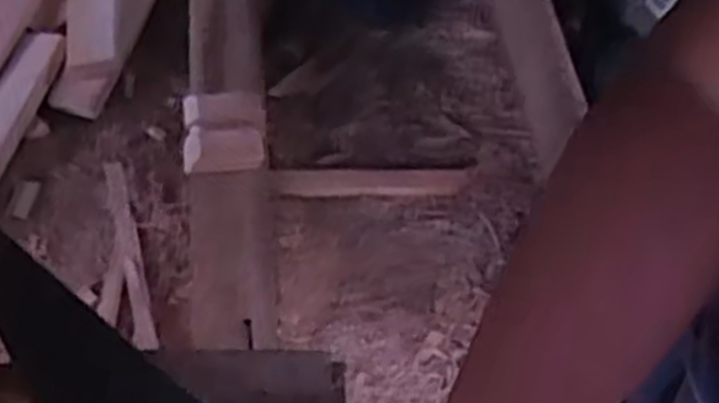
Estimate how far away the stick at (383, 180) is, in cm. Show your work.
Edges: (271, 184), (469, 180)
Physical size ~ 31.7 cm
Size in pixels = sqrt((469 - 271)**2 + (184 - 180)**2) = 198 px
Focal length ~ 950 px
Depth = focal length * physical size / size in pixels = 950 * 31.7 / 198 = 152.1 cm
